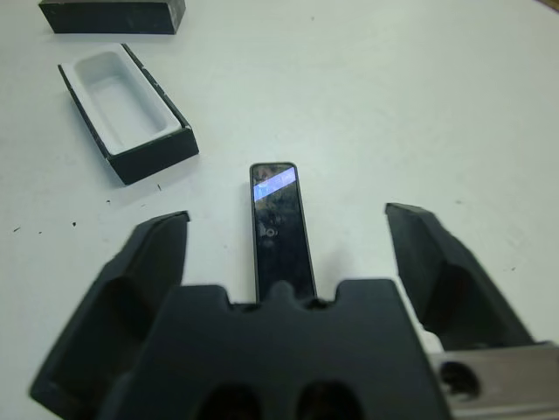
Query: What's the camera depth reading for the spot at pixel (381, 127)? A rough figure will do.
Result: 8 in, roughly.
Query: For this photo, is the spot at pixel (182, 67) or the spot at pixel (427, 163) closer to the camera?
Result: the spot at pixel (427, 163)
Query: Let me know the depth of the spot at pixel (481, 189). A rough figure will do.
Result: It's about 7 in away.
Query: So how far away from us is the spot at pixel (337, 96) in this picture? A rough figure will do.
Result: The depth is 8 in.
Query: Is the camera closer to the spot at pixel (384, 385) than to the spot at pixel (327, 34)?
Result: yes
